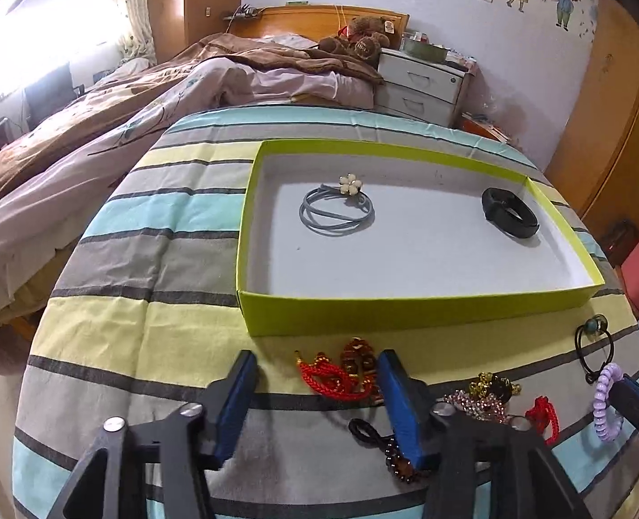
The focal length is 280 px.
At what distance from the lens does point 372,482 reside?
85 mm

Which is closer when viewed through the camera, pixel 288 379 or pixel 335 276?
pixel 288 379

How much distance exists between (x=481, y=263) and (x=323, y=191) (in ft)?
0.42

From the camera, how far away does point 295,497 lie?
0.08 meters

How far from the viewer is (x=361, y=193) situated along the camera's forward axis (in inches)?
7.83

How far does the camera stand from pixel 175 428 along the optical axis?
0.06 m

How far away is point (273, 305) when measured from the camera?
0.11 meters

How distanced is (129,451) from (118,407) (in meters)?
0.06

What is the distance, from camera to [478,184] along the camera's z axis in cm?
23.8

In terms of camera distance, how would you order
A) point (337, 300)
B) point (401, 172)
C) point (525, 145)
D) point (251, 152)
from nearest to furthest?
1. point (337, 300)
2. point (401, 172)
3. point (251, 152)
4. point (525, 145)

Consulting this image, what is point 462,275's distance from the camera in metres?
0.16

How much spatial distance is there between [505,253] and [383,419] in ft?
0.54

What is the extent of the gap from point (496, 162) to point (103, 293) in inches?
17.83

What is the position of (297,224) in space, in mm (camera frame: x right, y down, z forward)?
(-15, -23, 181)

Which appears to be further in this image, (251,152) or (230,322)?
(251,152)

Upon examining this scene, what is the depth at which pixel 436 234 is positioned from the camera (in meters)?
0.19

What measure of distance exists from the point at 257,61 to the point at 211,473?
1072 mm

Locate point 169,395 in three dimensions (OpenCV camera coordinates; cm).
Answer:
(-7.0, 6.1, 10.2)

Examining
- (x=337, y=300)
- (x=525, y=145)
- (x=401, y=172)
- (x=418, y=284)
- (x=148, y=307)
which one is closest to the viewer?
(x=337, y=300)

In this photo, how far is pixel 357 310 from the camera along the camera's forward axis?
11.3 cm

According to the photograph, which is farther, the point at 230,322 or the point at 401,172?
the point at 401,172

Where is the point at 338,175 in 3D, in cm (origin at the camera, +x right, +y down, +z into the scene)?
(1.6, -7.0, 22.3)

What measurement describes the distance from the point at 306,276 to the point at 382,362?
0.214 feet
